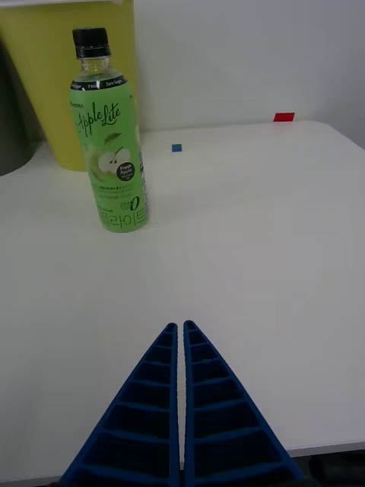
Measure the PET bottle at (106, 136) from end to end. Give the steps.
Actual size ~ 20.2 cm
Endpoints: (93, 29), (119, 232)
Apparent size = sqrt((119 - 93)**2 + (232 - 29)**2) = 205 px
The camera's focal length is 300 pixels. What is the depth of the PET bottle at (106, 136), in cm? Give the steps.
Distance from the camera = focal length * actual size / apparent size = 300 * 20.2 / 205 = 29.6 cm
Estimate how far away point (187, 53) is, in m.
0.564
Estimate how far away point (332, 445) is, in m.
0.182
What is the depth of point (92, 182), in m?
0.332
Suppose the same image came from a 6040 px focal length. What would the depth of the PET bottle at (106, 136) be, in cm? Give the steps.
Distance from the camera = focal length * actual size / apparent size = 6040 * 20.2 / 205 = 595.2 cm
